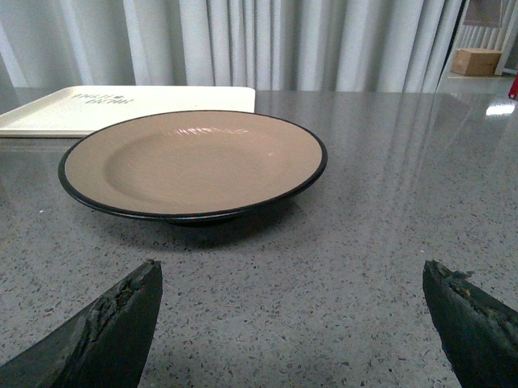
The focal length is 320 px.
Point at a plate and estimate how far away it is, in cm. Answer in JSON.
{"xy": [194, 158], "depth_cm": 33.1}
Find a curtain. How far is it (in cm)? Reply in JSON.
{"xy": [266, 40], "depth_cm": 64.6}
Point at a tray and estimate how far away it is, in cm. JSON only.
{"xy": [121, 109], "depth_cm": 55.7}
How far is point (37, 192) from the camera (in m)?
0.313
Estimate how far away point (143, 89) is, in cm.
68.1
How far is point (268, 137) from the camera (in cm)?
34.2
